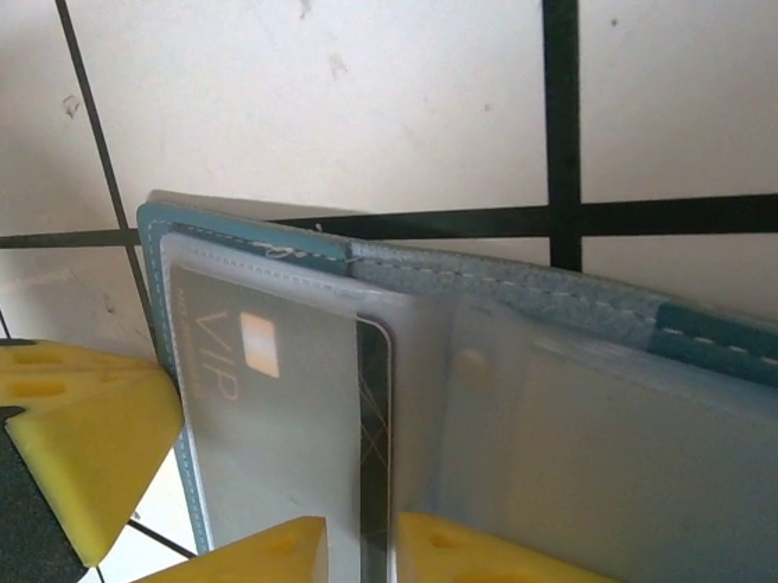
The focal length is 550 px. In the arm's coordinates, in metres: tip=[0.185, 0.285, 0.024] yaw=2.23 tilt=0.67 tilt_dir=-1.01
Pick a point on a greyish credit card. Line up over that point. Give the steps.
Greyish credit card: at (273, 404)
Spot straight below the gripper: (370, 533)
Error right in the picture ~ -0.022 m
Error up in the picture ~ 0.019 m
Picture right, in the arm's axes = (cos(yaw), sin(yaw)) = (cos(2.23), sin(2.23)) = (-0.612, 0.790)
Picture up, in the arm's axes = (-sin(yaw), cos(yaw)) = (-0.790, -0.612)
Move = error right * picture right + error up * picture up = -0.022 * (-0.612, 0.790) + 0.019 * (-0.790, -0.612) = (-0.002, -0.029) m
New position = tip + move = (0.185, 0.285) + (-0.002, -0.029) = (0.183, 0.256) m
Length of the move = sqrt((-0.002)**2 + (-0.029)**2) = 0.029 m
Lined up to begin with (within 0.02 m)? 0.029 >= 0.02, so no
